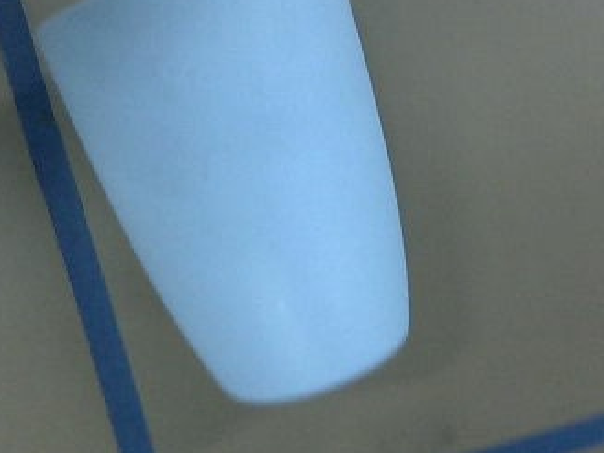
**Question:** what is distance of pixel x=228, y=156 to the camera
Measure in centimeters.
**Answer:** 20.5

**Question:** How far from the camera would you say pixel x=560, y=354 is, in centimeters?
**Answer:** 27.0

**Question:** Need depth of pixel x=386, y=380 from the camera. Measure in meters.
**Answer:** 0.267

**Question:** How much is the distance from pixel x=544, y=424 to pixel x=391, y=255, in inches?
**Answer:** 3.3

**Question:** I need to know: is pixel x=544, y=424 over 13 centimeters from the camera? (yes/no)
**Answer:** yes

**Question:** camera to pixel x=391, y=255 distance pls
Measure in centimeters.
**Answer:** 23.2

